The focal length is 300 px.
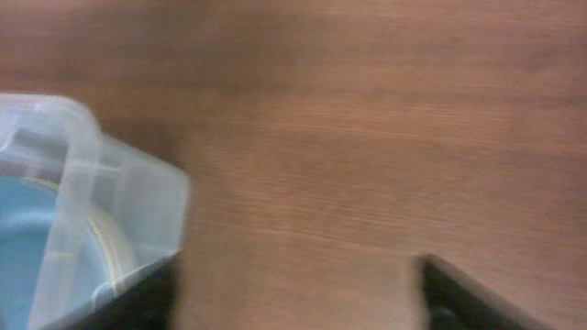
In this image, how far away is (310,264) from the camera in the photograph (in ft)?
0.802

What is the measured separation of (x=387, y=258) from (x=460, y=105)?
5.48 inches

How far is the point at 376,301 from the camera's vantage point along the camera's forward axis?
0.232m

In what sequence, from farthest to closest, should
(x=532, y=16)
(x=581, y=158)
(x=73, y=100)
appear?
(x=73, y=100) → (x=532, y=16) → (x=581, y=158)

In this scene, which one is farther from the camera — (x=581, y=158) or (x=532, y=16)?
(x=532, y=16)

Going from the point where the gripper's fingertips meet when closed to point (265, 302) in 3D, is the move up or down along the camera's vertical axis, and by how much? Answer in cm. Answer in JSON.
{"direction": "down", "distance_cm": 7.9}

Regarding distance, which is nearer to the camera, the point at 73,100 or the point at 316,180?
the point at 316,180

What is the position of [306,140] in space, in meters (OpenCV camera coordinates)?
(0.014, -0.020, 0.262)

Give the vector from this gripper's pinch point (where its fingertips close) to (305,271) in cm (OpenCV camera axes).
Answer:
(1.3, 5.4, 14.9)

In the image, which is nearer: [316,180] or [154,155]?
[316,180]

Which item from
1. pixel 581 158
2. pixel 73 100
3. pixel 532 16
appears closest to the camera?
pixel 581 158

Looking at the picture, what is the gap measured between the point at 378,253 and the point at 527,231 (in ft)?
0.369

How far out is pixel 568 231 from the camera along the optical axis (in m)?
0.219

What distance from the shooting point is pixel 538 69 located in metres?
0.240

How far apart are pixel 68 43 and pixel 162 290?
35.5 cm

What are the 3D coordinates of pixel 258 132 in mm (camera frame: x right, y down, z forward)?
(-30, -29, 270)

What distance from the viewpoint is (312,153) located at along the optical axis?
259 millimetres

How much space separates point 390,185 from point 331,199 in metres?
0.049

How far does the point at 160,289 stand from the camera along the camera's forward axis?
0.086 m

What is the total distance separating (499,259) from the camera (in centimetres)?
22.3

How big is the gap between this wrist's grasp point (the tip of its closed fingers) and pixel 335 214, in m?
0.158

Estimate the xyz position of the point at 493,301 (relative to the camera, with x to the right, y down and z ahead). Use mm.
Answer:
(151, 102, 219)

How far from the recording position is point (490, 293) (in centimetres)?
22.0

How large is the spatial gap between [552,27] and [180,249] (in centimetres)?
36.7

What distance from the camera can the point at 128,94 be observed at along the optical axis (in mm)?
299

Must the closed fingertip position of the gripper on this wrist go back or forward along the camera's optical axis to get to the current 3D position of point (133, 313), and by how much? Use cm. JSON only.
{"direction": "back", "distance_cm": 2.1}

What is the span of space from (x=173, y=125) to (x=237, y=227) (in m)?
0.117
